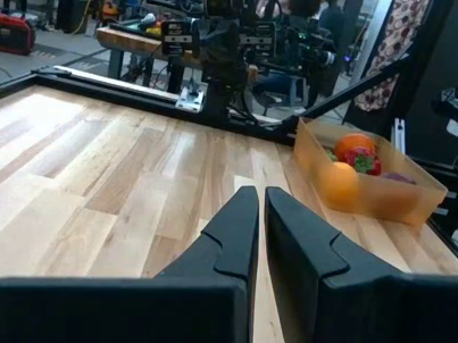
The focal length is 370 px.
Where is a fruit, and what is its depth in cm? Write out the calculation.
Position in the image: (354, 140)
Opposite edges: (334, 150), (372, 140)
Size in the image = √((372 - 334)² + (150 - 140)²) = 39 px
Real size ≈ 7.5 cm
Distance = focal length · real size / size in the image = 370 · 7.5 / 39 = 71.2 cm
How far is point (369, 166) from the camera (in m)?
0.62
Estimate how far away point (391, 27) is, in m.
3.65
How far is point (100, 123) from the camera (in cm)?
63.5
